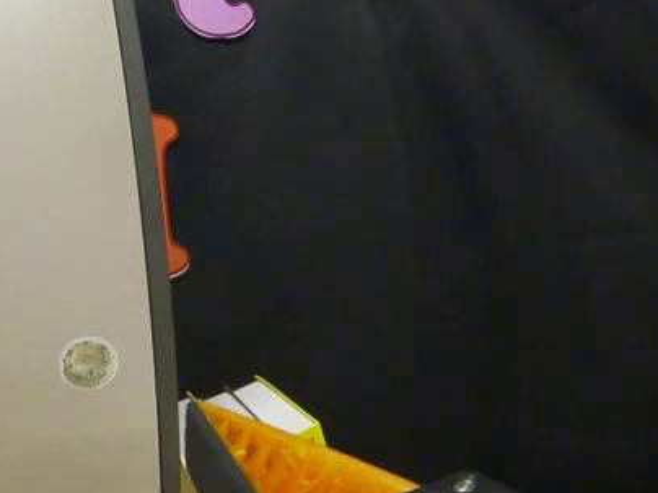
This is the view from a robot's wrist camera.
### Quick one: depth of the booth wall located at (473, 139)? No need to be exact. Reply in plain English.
From the lens, the booth wall located at (473, 139) is about 902 mm away.

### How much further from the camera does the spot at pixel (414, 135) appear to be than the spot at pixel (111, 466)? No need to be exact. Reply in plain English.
From the camera, the spot at pixel (414, 135) is more distant than the spot at pixel (111, 466) by 638 mm.

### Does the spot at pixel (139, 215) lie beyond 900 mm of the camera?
No.

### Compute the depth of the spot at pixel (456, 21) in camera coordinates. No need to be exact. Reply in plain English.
Relative to the camera, the spot at pixel (456, 21) sits at a depth of 876 mm.

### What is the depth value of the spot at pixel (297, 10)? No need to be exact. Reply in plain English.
The spot at pixel (297, 10) sits 920 mm from the camera.

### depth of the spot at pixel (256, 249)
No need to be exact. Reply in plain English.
The spot at pixel (256, 249) lies at roughly 882 mm from the camera.

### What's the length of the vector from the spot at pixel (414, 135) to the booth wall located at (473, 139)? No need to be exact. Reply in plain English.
A string stretched from the spot at pixel (414, 135) to the booth wall located at (473, 139) would measure 140 mm.

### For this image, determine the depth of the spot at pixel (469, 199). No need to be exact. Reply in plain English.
The distance between the lens and the spot at pixel (469, 199) is 925 mm.

